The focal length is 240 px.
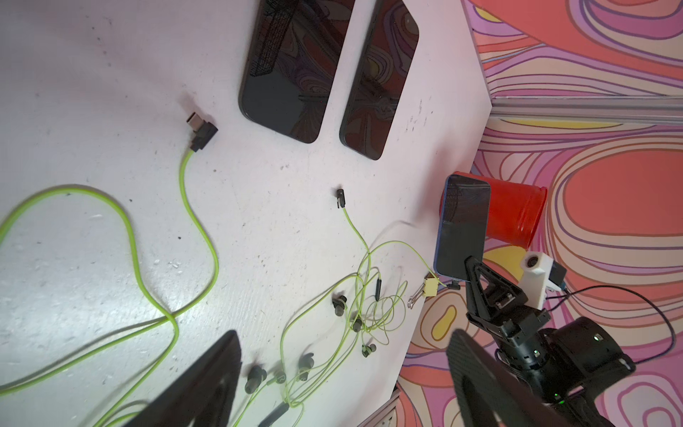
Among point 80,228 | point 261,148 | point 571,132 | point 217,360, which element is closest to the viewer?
point 217,360

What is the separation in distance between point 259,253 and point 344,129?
0.14 meters

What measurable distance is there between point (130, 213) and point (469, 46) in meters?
0.49

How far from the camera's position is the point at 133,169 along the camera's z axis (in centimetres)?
13.8

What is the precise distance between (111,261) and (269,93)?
0.14m

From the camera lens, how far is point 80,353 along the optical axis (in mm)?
142

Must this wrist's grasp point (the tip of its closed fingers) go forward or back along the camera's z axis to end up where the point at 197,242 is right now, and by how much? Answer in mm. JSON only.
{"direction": "forward", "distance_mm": 78}

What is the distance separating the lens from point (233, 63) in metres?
0.16

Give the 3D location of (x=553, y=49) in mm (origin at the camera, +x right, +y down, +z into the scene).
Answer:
(361, -257, 407)

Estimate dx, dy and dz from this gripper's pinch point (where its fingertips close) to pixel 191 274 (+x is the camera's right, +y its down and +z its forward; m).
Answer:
(-0.112, -0.006, 0.081)

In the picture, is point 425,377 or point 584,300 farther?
point 425,377

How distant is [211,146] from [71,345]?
13.6 centimetres

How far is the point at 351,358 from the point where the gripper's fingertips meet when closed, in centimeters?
34.3

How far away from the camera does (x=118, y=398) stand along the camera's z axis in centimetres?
16.3

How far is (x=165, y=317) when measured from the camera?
6.75 inches

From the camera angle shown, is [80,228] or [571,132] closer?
[80,228]

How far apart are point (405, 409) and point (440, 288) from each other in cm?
30.5

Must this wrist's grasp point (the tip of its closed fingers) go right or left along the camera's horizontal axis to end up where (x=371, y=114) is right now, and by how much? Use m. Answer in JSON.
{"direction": "right", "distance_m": 0.031}

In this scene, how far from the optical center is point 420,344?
2.036ft

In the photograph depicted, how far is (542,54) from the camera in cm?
42.4

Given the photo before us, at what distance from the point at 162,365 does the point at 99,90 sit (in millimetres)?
176

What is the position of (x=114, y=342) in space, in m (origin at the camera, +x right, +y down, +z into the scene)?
(-0.143, 0.077, 0.148)

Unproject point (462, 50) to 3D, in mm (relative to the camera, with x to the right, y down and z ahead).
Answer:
(192, -239, 381)

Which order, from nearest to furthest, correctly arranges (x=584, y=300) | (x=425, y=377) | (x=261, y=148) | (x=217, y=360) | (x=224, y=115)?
(x=217, y=360) < (x=224, y=115) < (x=261, y=148) < (x=584, y=300) < (x=425, y=377)

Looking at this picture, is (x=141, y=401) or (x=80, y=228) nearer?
(x=80, y=228)

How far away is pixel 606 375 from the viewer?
30.4 cm

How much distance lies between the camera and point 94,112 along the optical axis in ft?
0.40
